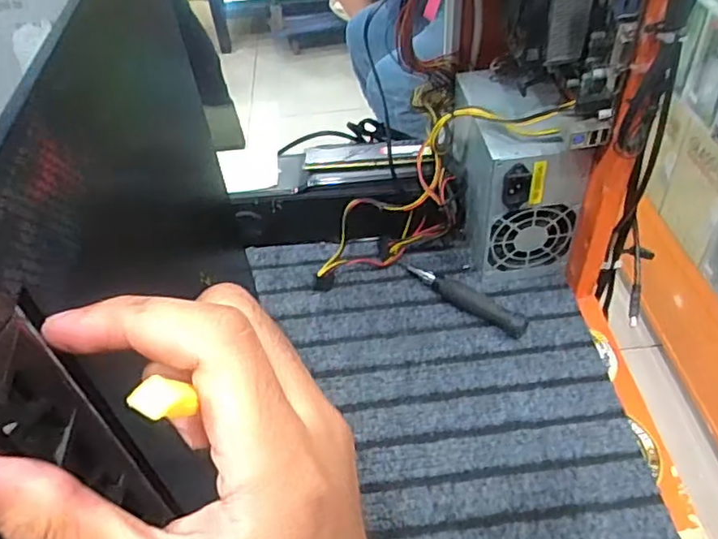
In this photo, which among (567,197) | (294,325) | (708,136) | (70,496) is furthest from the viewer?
(708,136)

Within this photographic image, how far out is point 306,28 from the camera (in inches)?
101.32

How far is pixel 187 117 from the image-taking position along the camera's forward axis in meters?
0.39

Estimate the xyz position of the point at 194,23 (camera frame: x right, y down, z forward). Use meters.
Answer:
(-0.234, -0.349, 0.868)

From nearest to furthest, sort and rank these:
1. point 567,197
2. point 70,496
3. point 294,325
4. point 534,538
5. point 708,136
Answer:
1. point 70,496
2. point 534,538
3. point 567,197
4. point 294,325
5. point 708,136

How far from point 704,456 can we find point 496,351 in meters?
1.05

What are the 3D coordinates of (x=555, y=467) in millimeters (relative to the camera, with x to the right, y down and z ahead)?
(150, 151, 458)

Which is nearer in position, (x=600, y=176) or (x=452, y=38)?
(x=600, y=176)

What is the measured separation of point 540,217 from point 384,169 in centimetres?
15.4

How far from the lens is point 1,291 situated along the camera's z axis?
147 millimetres

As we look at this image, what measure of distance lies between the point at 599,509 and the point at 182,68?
1.360 feet

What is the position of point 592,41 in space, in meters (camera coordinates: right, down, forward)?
(0.172, -0.168, 0.443)

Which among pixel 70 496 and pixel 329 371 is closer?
pixel 70 496

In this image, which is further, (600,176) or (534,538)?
(600,176)

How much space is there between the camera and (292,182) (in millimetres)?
592

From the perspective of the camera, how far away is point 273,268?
633mm

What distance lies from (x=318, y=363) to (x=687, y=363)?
1.06m

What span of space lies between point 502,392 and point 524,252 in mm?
137

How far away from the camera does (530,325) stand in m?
0.55

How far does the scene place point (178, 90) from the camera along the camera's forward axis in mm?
383

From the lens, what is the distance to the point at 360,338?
0.56 m

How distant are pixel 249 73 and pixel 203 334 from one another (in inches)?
109.56

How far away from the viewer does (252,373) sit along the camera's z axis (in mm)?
152
